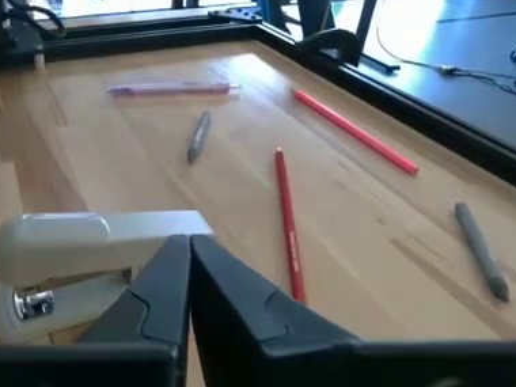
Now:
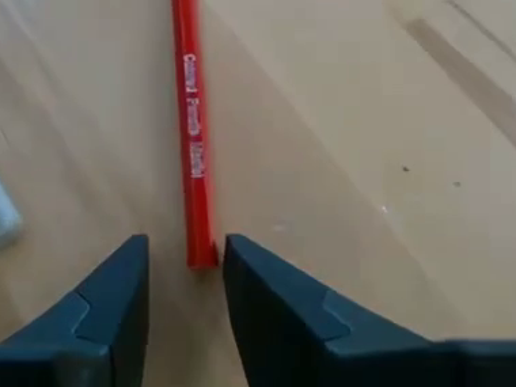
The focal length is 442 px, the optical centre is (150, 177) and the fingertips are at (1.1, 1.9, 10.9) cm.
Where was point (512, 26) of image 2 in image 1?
[443, 249]
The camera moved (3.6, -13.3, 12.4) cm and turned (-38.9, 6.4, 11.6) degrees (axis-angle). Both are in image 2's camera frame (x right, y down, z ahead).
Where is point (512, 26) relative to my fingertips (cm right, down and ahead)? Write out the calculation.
In image 1: (443, 249)
Lens distortion: small
With the camera's turn undone = (443, 249) rotated by (38.9, -6.4, -11.6) degrees = (396, -135)
Shift in y = -135 - 26 = -161 px
Pixels from centre = -135 - 177 = -312 px
Depth = (focal length * move down - pixels from centre * move ahead) / shift = (442 * (-13.3) - (-312) * 12.4) / (-161) = (-5878.6 - (-3868.8)) / (-161) = -2009.8 / (-161) = 12.5 cm
Right of the camera ~ 10.4 cm
Down from the camera ~ -4.3 cm
From the fingertips = (right, down, depth) - fingertips = (10.4, -4.3, 12.5) - (1.1, 1.9, 10.9) = (9.3, -6.2, 1.6) cm
Between the fingers? no
